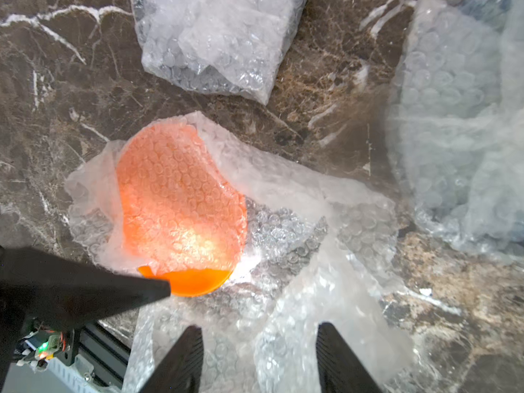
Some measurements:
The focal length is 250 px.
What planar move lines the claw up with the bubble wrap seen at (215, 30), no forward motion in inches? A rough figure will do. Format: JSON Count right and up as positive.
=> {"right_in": -1, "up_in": 4}
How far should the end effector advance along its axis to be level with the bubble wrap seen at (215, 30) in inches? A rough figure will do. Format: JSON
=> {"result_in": 6}
